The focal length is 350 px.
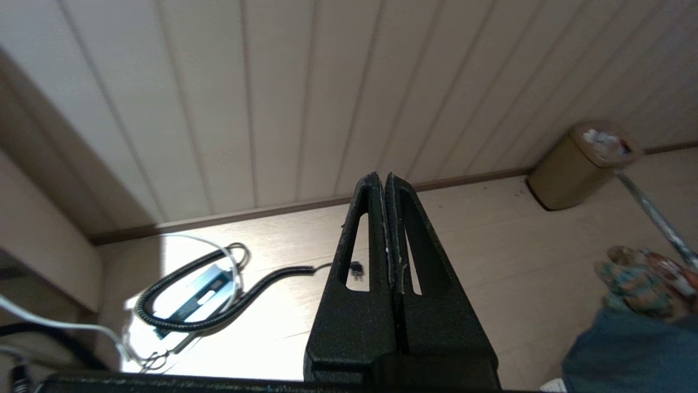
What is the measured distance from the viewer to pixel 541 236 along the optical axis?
100.3 cm

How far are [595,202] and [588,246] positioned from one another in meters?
0.159

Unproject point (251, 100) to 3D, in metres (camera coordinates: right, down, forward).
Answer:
(-0.194, -0.193, 0.691)

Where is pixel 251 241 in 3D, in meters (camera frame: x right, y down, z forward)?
(-0.260, 0.114, 0.927)

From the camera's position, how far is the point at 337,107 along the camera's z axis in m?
0.752

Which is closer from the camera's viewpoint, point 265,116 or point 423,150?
point 265,116

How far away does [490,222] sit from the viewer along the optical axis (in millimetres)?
1005

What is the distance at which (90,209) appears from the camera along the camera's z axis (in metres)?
0.806

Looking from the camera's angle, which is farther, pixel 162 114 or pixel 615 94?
pixel 615 94

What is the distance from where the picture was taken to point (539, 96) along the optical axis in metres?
0.840

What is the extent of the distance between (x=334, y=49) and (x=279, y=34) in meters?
0.101

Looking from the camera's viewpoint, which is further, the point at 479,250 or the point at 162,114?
the point at 479,250

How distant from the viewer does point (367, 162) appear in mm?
939

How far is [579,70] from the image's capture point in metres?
0.792

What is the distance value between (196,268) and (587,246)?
1060 millimetres

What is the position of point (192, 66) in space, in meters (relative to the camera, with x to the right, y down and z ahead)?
(-0.271, -0.225, 0.599)

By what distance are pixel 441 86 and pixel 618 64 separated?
42.7 centimetres

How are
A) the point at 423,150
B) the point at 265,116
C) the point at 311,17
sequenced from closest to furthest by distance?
1. the point at 311,17
2. the point at 265,116
3. the point at 423,150

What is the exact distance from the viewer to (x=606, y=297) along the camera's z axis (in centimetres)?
94.8

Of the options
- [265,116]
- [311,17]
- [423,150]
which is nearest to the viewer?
[311,17]

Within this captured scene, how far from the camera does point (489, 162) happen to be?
1049 millimetres

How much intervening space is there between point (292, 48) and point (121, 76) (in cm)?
27.2

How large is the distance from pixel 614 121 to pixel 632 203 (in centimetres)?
28.3
